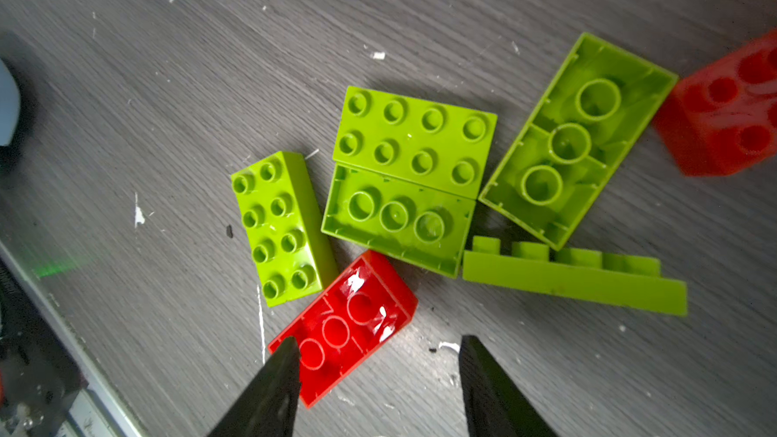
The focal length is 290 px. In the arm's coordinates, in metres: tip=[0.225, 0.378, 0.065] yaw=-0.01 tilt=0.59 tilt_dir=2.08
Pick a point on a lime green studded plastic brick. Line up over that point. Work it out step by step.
Lime green studded plastic brick: at (607, 91)
Spot straight below the gripper: (399, 319)
Offset right in the picture ~ 0.074 m
Offset up in the picture ~ 0.080 m
Picture right, in the arm's axes = (cos(yaw), sin(yaw)) = (cos(-0.01), sin(-0.01)) = (1.000, -0.010)
Picture up, in the arm's axes = (-sin(yaw), cos(yaw)) = (0.010, 1.000)
Move = offset right * picture right + offset up * picture up = 0.074 * (1.000, -0.010) + 0.080 * (0.010, 1.000) = (0.075, 0.079) m
Target = tip + move = (0.225, 0.378) + (0.075, 0.079) = (0.300, 0.457) m
Length of the move = sqrt(0.075**2 + 0.079**2) = 0.109 m
Lined up already (within 0.02 m)? 0.109 >= 0.02, so no
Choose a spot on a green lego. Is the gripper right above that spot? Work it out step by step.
Green lego: at (615, 280)
Spot straight below the gripper: (399, 319)
Offset right in the picture ~ 0.072 m
Offset up in the picture ~ 0.022 m
Picture right, in the arm's axes = (cos(yaw), sin(yaw)) = (cos(-0.01), sin(-0.01)) = (1.000, -0.010)
Picture up, in the arm's axes = (-sin(yaw), cos(yaw)) = (0.010, 1.000)
Move = offset right * picture right + offset up * picture up = 0.072 * (1.000, -0.010) + 0.022 * (0.010, 1.000) = (0.072, 0.021) m
Target = tip + move = (0.225, 0.378) + (0.072, 0.021) = (0.297, 0.399) m
Length of the move = sqrt(0.072**2 + 0.021**2) = 0.075 m
Lined up (within 0.02 m)? 0.075 >= 0.02, so no
